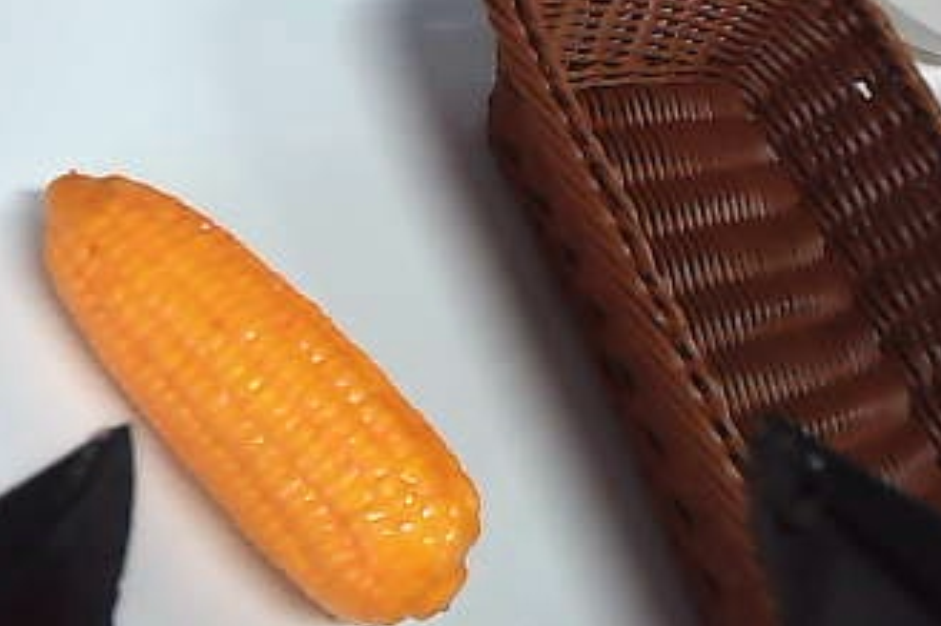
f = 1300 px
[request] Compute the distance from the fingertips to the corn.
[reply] Right now, the corn is 17.0 cm from the gripper tips.
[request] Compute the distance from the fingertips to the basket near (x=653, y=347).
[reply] Right now, the basket is 22.0 cm from the gripper tips.
